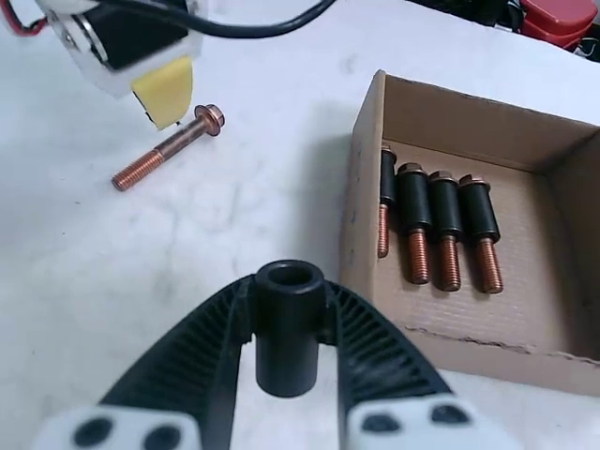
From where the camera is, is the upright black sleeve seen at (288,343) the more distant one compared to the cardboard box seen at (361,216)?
no
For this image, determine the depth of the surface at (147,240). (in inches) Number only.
8.6
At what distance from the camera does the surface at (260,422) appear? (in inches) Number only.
7.2
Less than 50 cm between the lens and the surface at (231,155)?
yes
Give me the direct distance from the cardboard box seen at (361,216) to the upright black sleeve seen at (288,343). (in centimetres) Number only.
9.7
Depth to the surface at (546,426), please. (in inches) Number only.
8.1
